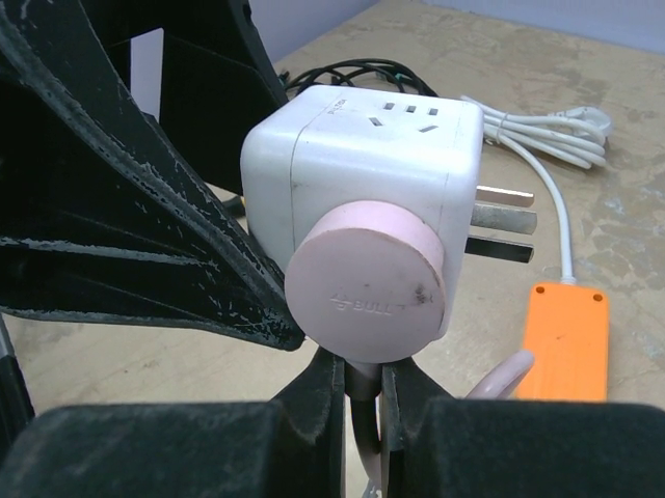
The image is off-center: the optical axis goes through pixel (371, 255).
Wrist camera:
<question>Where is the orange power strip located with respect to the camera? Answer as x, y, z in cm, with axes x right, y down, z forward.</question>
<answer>(12.9, 3.6, 29.4)</answer>
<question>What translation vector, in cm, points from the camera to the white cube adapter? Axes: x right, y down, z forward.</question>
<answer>(-0.2, -2.2, 10.1)</answer>
